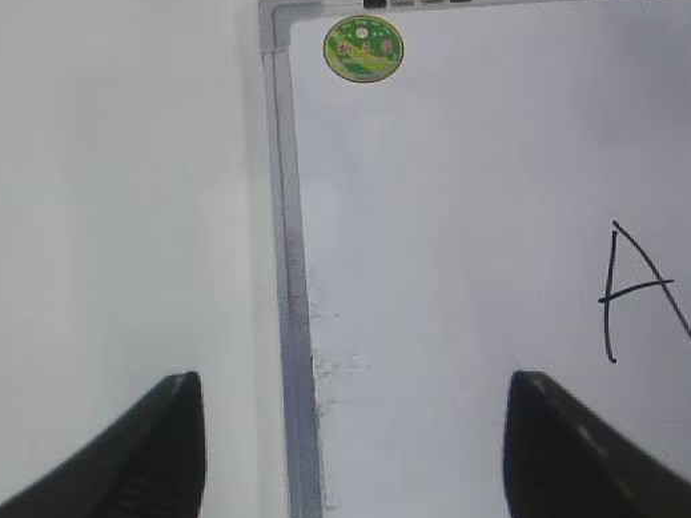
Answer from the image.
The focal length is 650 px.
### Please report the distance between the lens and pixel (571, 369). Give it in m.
0.375 metres

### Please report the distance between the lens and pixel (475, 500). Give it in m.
0.351 metres

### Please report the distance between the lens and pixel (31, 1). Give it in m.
0.468 metres

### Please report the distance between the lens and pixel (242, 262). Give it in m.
0.399 metres

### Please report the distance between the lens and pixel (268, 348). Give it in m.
0.381 metres

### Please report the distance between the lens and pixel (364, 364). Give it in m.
0.375 metres

